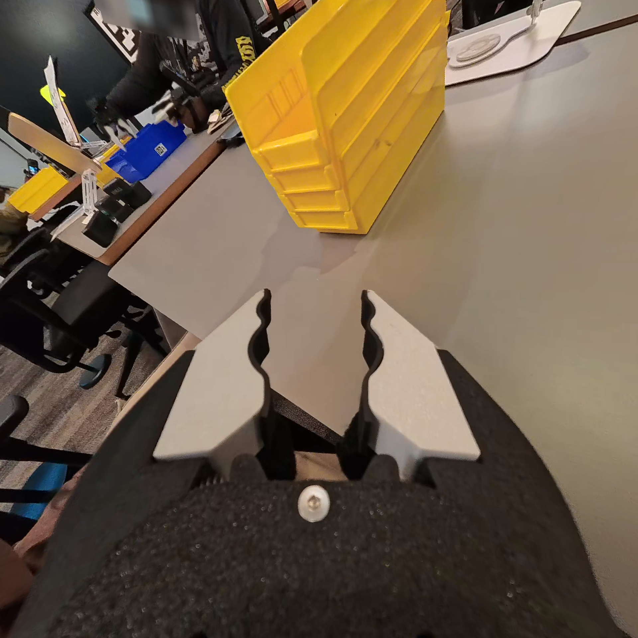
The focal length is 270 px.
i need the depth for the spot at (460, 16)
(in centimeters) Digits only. 211.1
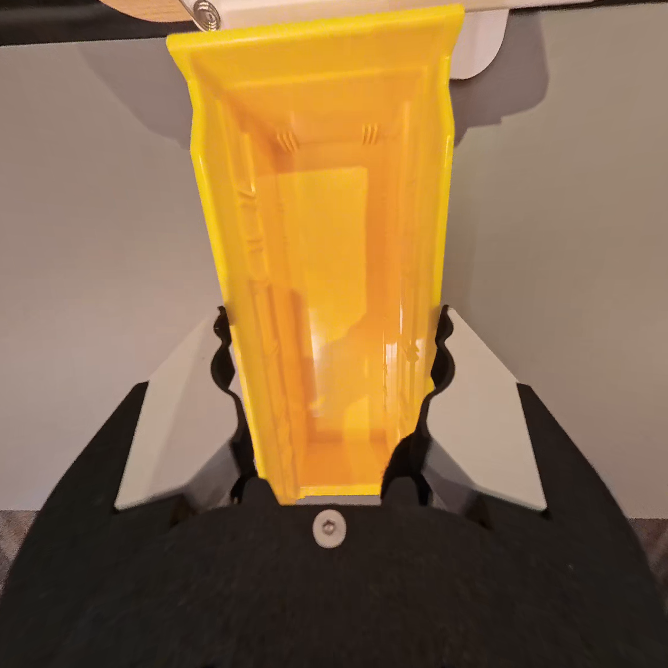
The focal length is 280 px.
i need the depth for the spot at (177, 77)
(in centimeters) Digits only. 25.0
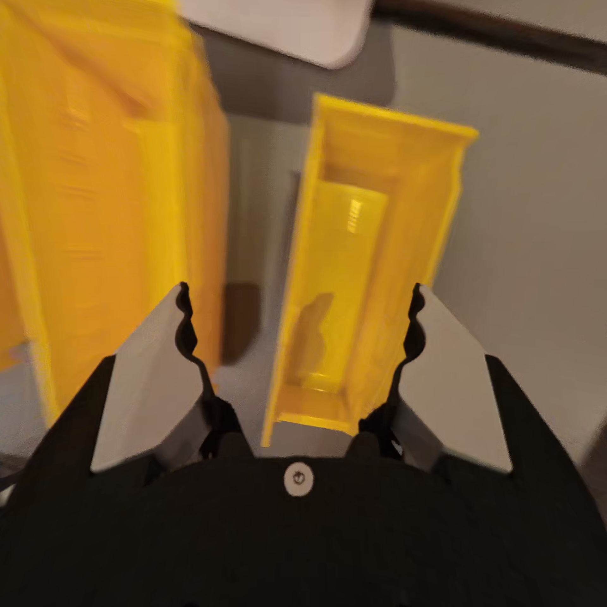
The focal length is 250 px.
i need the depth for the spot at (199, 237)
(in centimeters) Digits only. 19.1
